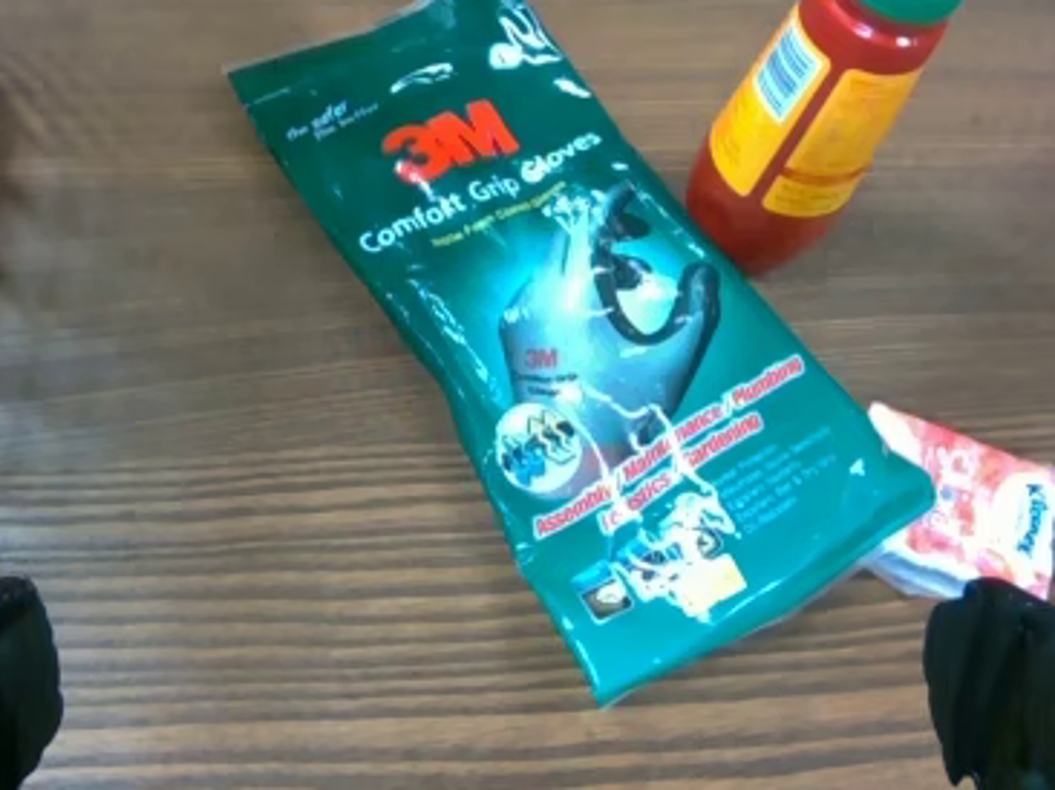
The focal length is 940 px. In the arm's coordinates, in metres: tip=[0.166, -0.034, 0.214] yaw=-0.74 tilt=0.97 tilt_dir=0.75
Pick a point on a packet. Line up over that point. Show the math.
Packet: pixel (699, 485)
Spot straight below the gripper: (417, 756)
Error right in the picture ≈ 0.089 m
Error up in the picture ≈ 0.083 m
Picture right, in the arm's axes = (cos(yaw), sin(yaw)) = (cos(-0.74), sin(-0.74)) = (0.738, -0.674)
Picture up, in the arm's axes = (-sin(yaw), cos(yaw)) = (0.674, 0.738)
Move = error right × picture right + error up × picture up = 0.089 × (0.738, -0.674) + 0.083 × (0.674, 0.738) = (0.122, 0.001) m
New position = tip + move = (0.166, -0.034) + (0.122, 0.001) = (0.288, -0.033) m
Length of the move = √(0.122² + 0.001²) = 0.122 m
Lined up before the move (within 0.02 m)? 0.122 ≥ 0.02, so no
